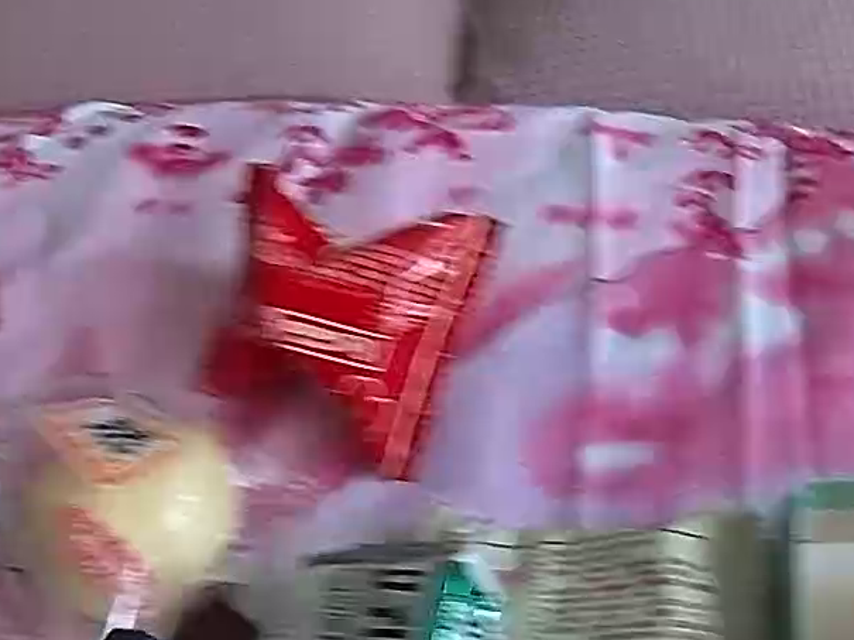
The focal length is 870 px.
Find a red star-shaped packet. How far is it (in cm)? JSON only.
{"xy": [345, 325], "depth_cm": 21.6}
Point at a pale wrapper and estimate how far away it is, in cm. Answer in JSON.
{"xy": [641, 622], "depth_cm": 18.6}
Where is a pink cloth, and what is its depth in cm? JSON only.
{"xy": [683, 297], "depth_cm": 26.8}
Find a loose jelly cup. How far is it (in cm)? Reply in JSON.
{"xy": [119, 495], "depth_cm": 17.5}
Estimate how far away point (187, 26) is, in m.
0.392
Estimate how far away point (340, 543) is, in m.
0.223
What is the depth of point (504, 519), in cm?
22.7
